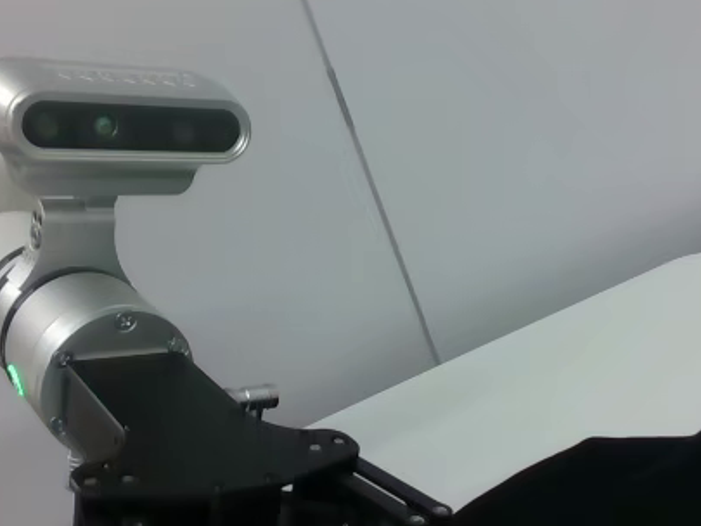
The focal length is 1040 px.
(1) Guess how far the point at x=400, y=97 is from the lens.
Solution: It's 78cm away.
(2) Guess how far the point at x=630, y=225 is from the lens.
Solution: It's 84cm away.
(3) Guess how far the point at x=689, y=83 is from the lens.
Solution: It's 82cm away.
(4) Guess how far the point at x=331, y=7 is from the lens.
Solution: It's 75cm away.
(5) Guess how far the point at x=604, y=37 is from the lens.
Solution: It's 79cm away.
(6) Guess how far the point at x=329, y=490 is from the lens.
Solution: It's 32cm away.
